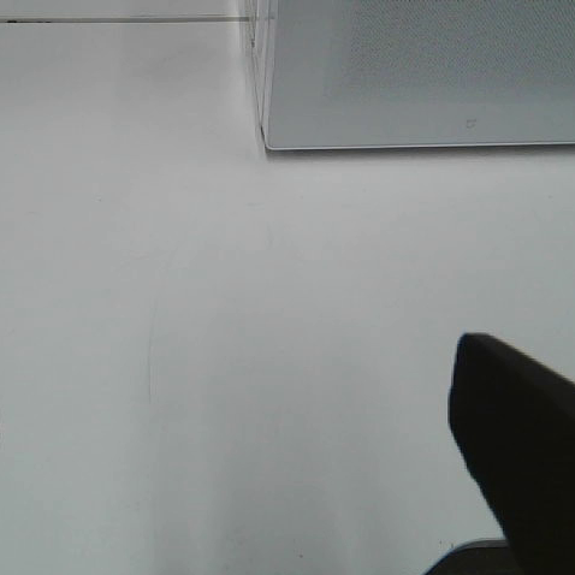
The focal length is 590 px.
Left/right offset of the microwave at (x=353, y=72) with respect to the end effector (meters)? The off-center distance of the microwave from the gripper centerline is 0.106 metres to the right.
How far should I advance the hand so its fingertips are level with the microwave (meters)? The axial distance from the jaws to the microwave is 0.385 metres.
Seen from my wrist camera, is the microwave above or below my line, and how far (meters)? Aligning the fingers with the microwave, as seen in the wrist camera, takes a vertical move of 0.046 metres up.
